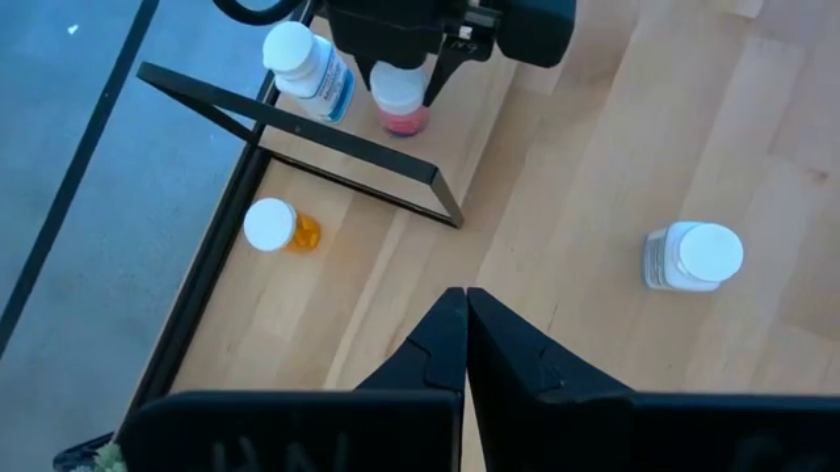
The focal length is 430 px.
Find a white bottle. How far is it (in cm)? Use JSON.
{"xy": [313, 76], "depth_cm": 31.1}
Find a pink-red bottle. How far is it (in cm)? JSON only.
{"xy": [398, 84], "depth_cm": 29.4}
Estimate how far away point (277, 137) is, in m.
0.39
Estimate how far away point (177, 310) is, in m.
0.42
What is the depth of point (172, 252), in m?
1.31
